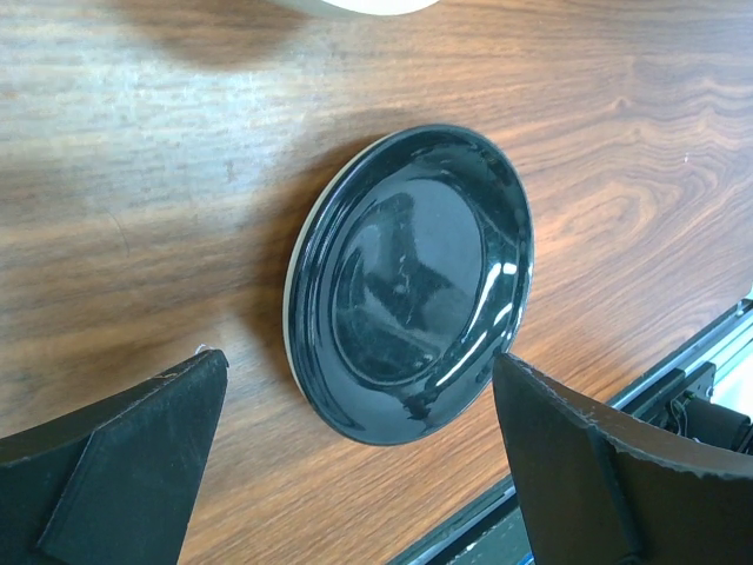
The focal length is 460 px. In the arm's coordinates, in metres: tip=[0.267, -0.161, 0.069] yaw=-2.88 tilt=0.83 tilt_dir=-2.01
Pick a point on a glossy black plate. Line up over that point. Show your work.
Glossy black plate: at (412, 264)
Going straight down, the gripper lands at: (309, 332)
Error right in the picture ≈ 0.062 m
Error up in the picture ≈ 0.019 m
Picture right, in the arm's axes = (cos(yaw), sin(yaw)) = (cos(-2.88), sin(-2.88)) = (-0.966, -0.259)
Picture up, in the arm's axes = (-sin(yaw), cos(yaw)) = (0.259, -0.966)
Move = error right · picture right + error up · picture up = 0.062 · (-0.966, -0.259) + 0.019 · (0.259, -0.966) = (-0.055, -0.034) m
Target = tip + move = (0.267, -0.161) + (-0.055, -0.034) = (0.212, -0.195) m
Distance to move = √((-0.055)² + (-0.034)²) = 0.065 m
Already lined up (within 0.02 m)? 0.065 ≥ 0.02, so no
